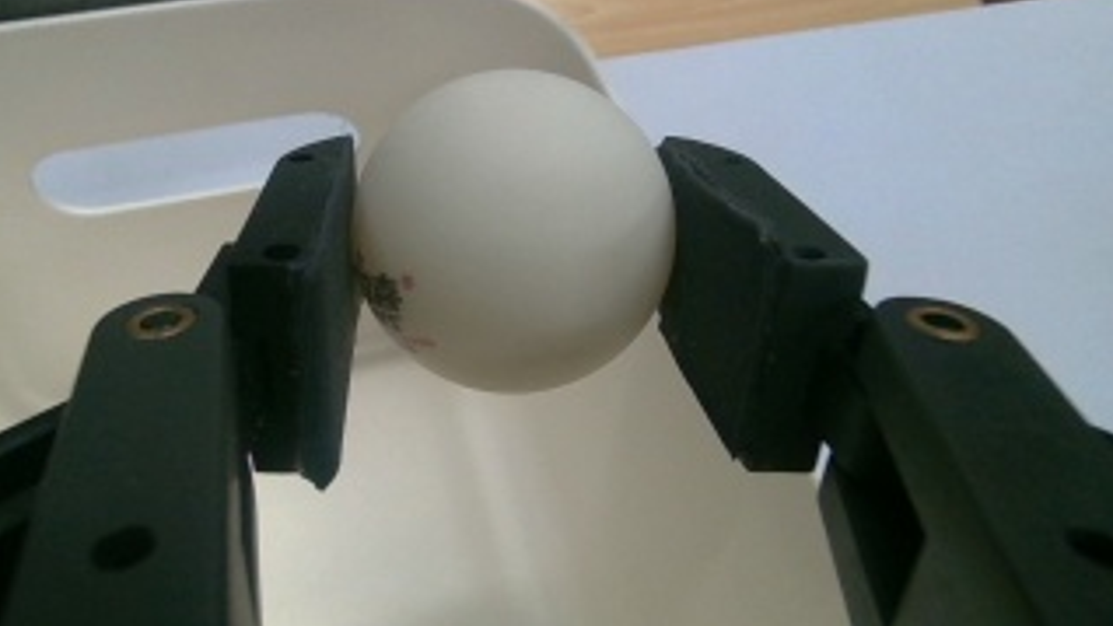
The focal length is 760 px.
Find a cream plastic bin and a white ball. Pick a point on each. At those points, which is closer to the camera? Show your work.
Cream plastic bin: pixel (537, 540), depth ≈ 24.3 cm
White ball: pixel (512, 194), depth ≈ 9.8 cm
Compare the depths: 9.8 < 24.3
Answer: white ball
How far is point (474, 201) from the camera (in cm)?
9.8
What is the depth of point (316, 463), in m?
0.089
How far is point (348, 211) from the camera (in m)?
0.105
